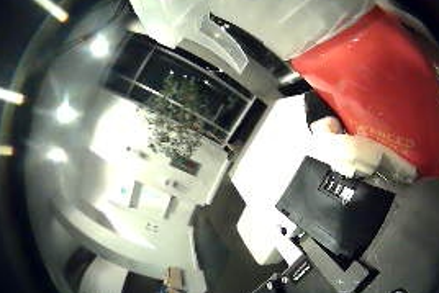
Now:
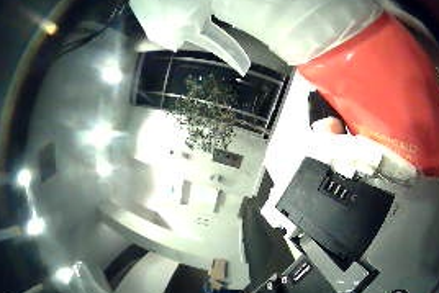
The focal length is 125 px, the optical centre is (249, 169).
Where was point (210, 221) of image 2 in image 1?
[159, 228]
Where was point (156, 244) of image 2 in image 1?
[104, 248]
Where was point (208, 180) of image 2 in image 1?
[163, 185]
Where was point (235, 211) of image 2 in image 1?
[185, 219]
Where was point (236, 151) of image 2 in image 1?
[195, 158]
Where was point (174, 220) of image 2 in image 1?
[121, 223]
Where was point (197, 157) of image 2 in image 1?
[154, 159]
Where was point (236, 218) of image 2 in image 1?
[187, 226]
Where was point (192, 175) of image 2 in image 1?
[147, 178]
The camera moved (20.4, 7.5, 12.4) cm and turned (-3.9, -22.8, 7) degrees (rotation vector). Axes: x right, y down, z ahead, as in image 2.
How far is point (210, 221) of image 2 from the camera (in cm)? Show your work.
In image 1: (159, 228)
Lens distortion: too large to triangulate
Estimated depth ≈ 402.5 cm
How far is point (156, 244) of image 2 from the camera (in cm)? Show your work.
In image 1: (104, 248)
Lens distortion: too large to triangulate
Estimated depth ≈ 230.2 cm
